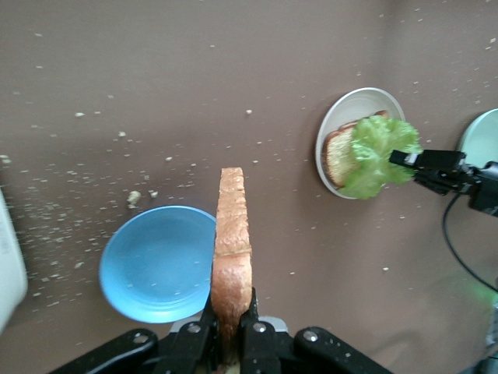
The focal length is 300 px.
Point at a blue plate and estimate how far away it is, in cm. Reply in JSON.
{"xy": [156, 261], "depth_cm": 47.0}
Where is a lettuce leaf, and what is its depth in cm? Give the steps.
Position in the image: (377, 134)
Edges: (375, 195), (392, 119)
Size in the image = sqrt((392 - 375)**2 + (195 - 119)**2) = 78 px
Physical size ~ 13.8 cm
Depth = focal length * physical size / size in the image = 300 * 13.8 / 78 = 53.1 cm
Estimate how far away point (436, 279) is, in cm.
77.2
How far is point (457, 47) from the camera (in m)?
0.591
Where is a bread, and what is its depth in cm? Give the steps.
Position in the image: (232, 268)
Edges: (212, 266), (250, 266)
Size in the image = 250 - 212 = 38 px
Physical size ~ 1.6 cm
Depth = focal length * physical size / size in the image = 300 * 1.6 / 38 = 12.6 cm
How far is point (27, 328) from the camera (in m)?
0.428
